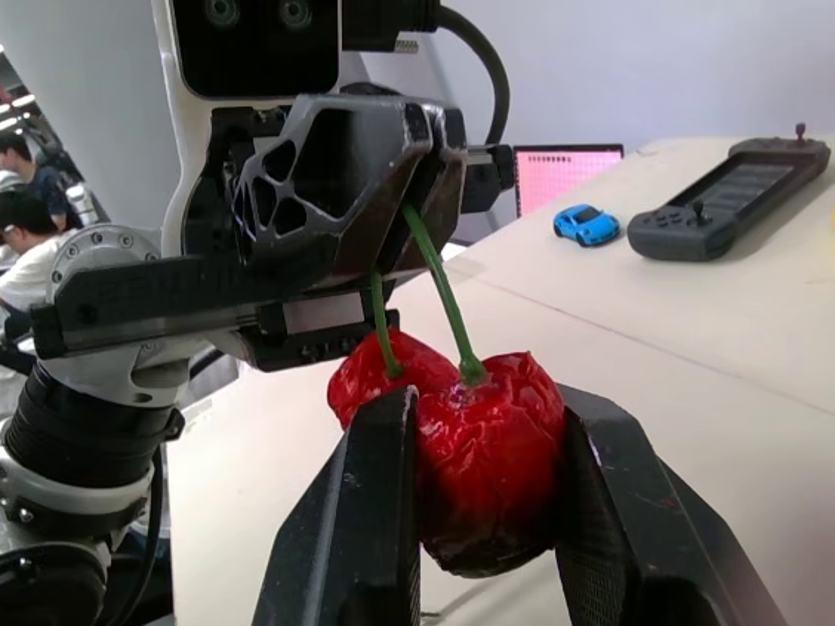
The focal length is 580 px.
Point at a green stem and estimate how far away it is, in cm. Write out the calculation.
Pixel: (473, 370)
Edge pixels: (414, 207), (476, 383)
Size in pixels = sqrt((476 - 414)**2 + (383 - 207)**2) = 187 px
Actual size ~ 2.7 cm
Distance from the camera = focal length * actual size / size in pixels = 580 * 2.7 / 187 = 8.4 cm
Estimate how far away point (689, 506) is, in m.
0.064
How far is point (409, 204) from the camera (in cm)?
8.4
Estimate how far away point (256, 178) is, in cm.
11.4
